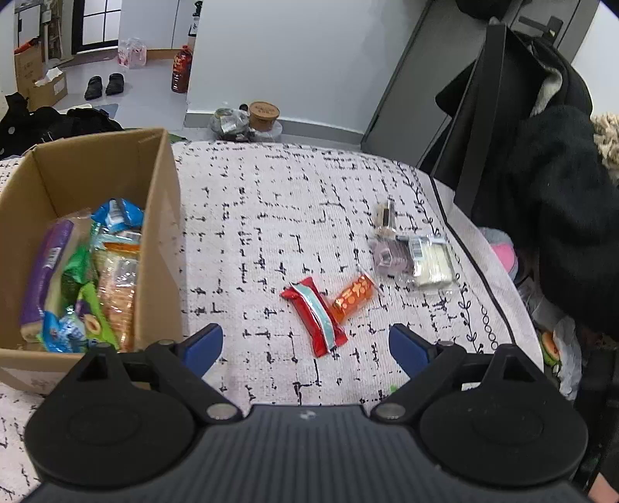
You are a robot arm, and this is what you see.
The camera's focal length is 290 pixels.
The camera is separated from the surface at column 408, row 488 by 4 cm.
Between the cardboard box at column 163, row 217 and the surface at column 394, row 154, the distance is 121 cm.
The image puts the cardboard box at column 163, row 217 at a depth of 18 cm.
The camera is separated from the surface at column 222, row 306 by 23 cm.
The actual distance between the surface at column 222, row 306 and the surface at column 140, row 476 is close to 20 cm.
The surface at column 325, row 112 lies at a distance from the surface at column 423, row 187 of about 104 cm.
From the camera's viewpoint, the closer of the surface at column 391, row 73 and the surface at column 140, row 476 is the surface at column 140, row 476.
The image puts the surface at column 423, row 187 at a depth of 42 cm.
